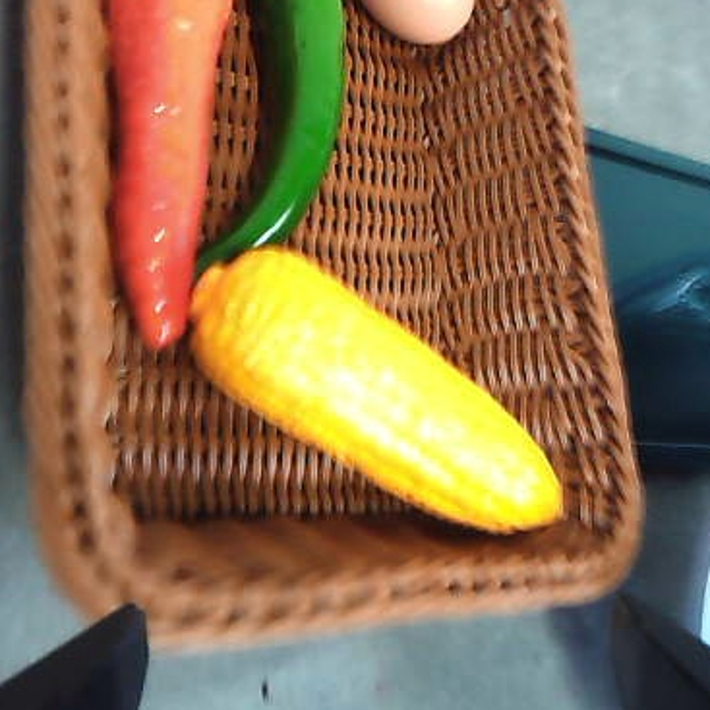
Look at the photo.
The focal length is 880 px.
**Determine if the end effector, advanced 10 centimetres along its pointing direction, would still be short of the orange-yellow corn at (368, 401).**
Yes.

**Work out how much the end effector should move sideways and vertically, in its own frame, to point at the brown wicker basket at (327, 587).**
Left 1.5 centimetres, down 5.3 centimetres.

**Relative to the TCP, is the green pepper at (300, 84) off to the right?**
No.

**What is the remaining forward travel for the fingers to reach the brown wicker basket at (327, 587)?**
~9.6 centimetres.

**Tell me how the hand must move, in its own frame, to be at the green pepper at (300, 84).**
Left 2.8 centimetres, up 7.1 centimetres, forward 21.0 centimetres.

